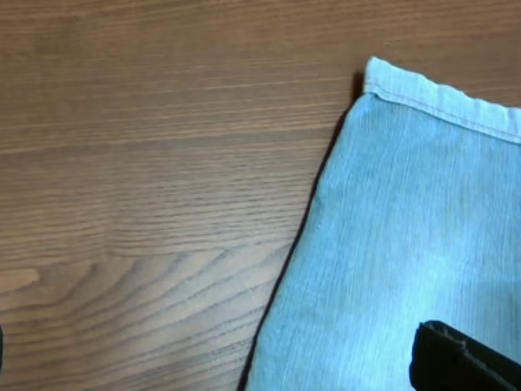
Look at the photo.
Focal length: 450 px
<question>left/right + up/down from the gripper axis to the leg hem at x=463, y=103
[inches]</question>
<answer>It's 8.8 in right and 1.6 in down.</answer>
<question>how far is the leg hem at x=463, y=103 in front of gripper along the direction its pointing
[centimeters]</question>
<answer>About 31.2 cm, forward only.</answer>
